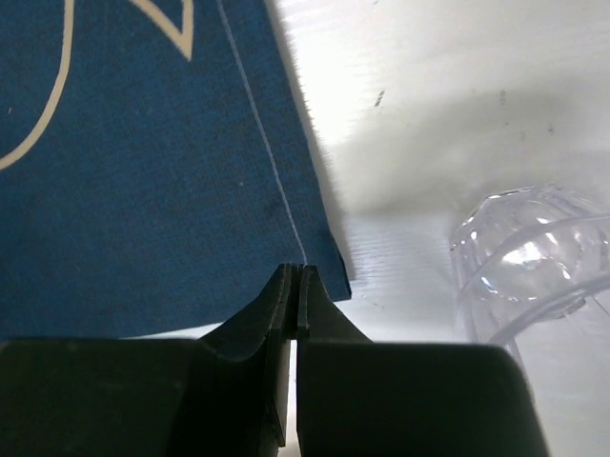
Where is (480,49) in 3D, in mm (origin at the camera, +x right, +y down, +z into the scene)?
(62, -65, 138)

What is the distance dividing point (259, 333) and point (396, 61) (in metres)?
0.12

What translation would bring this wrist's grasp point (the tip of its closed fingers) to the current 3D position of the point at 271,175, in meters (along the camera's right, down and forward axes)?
(-0.013, -0.042, 0.021)

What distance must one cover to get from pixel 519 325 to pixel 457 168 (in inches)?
3.26

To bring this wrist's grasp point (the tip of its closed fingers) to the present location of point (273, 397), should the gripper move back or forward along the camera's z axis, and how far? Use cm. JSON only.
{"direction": "back", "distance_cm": 8.4}

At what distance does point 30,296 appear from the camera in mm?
228

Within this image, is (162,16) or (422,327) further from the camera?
(422,327)

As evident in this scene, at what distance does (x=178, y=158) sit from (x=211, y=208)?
0.090 ft

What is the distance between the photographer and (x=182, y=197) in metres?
0.18

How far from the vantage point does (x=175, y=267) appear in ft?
0.65

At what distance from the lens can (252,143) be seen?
16.6cm

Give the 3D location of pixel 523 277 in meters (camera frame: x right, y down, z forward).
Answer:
(0.095, 0.023, 0.167)

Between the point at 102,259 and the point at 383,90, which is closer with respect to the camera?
the point at 383,90

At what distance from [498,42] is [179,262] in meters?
0.17

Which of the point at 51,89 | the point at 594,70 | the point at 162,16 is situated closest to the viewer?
the point at 594,70

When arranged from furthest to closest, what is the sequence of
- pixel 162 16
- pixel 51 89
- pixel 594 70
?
pixel 51 89, pixel 162 16, pixel 594 70

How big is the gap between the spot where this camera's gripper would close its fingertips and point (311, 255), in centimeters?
3.2

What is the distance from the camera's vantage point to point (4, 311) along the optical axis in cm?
23.8

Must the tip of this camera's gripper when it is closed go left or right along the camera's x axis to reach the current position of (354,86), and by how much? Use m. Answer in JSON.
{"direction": "right", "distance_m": 0.022}

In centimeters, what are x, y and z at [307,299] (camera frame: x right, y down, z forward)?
(-0.2, 2.0, 10.3)

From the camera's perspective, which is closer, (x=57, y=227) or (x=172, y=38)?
(x=172, y=38)

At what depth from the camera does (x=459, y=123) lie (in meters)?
0.15

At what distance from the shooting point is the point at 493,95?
0.14 metres

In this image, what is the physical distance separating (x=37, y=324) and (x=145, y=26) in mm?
198

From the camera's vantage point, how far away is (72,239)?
20.5 centimetres

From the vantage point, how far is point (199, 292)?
0.20 metres

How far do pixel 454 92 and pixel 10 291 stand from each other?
27.4 cm
